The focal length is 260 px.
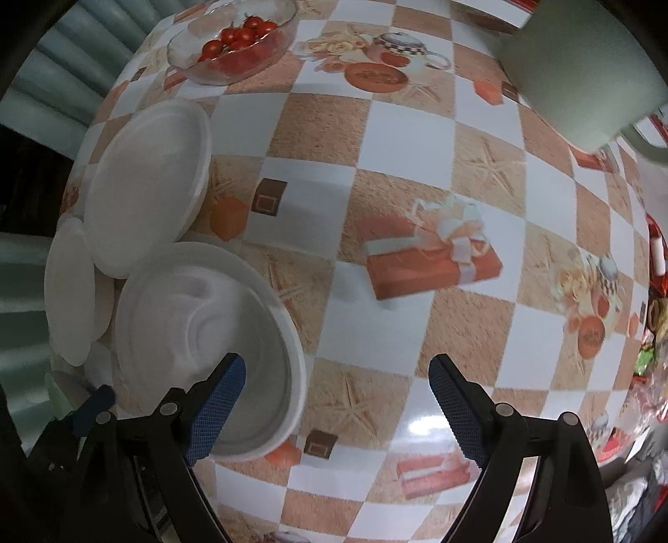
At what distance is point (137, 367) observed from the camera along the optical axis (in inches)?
5.65

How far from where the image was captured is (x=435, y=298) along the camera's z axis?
0.544 ft

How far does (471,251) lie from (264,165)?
165 mm

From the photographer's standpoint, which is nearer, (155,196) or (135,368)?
(135,368)

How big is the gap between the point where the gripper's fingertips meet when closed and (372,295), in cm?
5.4

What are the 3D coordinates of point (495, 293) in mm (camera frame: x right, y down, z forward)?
(117, 6, 163)

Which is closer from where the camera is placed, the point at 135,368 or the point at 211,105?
the point at 135,368

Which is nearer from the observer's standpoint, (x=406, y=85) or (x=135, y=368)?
(x=135, y=368)

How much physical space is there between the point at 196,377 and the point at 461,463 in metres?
0.22

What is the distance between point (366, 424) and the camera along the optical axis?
165 mm

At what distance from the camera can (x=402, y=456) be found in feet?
0.53

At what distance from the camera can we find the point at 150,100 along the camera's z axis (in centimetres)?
19.1

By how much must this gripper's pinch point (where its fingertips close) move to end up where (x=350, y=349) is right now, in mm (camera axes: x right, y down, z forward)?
(9, 6, 39)

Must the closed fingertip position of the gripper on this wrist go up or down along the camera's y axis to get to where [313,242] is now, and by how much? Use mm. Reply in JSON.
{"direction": "up", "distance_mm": 65}

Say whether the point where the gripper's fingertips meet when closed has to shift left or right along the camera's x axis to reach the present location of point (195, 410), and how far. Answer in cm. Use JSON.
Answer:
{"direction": "left", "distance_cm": 4.4}

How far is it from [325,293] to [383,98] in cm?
16.8

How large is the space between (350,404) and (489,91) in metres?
0.31

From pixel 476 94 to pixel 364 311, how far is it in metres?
0.23

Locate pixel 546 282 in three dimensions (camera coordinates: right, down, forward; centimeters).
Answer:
(17.3, -0.2, 16.0)

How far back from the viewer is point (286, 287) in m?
0.17

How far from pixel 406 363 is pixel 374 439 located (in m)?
0.06

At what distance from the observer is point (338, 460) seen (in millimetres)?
165

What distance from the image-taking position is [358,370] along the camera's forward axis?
0.17 metres

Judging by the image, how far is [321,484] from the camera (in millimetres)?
164

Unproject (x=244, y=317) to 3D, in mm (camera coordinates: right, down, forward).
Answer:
(-62, 22, 169)
